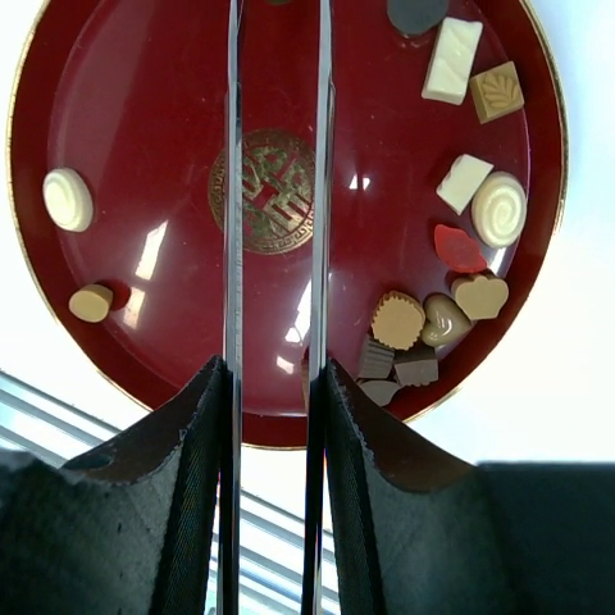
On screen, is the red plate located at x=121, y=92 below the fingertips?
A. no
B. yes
A.
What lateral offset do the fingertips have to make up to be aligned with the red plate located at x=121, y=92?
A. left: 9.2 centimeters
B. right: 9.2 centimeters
A.
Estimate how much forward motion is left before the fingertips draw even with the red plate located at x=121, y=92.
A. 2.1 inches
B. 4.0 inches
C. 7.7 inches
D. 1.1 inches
C.
